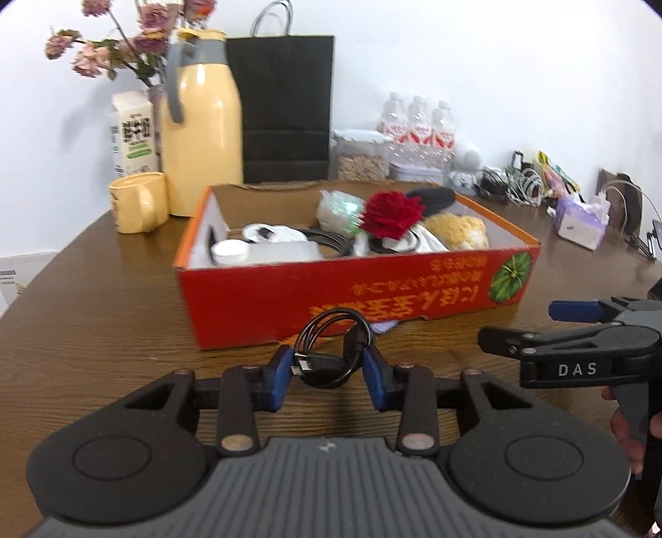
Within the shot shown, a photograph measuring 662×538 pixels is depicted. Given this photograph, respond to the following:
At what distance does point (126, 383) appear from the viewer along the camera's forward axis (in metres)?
0.179

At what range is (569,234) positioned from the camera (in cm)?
48.5

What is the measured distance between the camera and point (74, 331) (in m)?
0.215

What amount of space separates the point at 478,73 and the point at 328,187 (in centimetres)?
60.3

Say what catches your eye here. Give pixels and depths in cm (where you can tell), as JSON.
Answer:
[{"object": "coiled black cable", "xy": [331, 352]}, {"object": "white bottle", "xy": [265, 250], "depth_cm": 26.5}, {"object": "yellow jug", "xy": [203, 137], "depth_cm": 40.2}, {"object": "yellow plush", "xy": [455, 231], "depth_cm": 29.4}, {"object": "red box", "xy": [331, 289], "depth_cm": 21.1}]

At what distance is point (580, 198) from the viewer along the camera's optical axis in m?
0.670

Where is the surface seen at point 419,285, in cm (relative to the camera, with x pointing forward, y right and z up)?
(23.2, 7.0, -0.7)

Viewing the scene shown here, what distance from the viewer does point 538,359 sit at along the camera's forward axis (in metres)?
0.131

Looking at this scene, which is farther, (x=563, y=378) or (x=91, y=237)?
(x=91, y=237)

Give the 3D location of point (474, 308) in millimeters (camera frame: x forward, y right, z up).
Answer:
(270, 138, -30)

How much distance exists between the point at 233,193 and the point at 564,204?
633 mm

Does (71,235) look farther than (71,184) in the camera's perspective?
Yes

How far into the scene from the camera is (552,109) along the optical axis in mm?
664

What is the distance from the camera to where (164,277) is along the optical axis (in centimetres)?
30.3

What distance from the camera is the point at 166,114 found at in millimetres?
377

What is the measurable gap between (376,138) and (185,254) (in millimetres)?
467

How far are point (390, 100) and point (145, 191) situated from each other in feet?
1.818

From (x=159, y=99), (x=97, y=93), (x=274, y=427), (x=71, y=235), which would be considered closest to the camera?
(x=274, y=427)
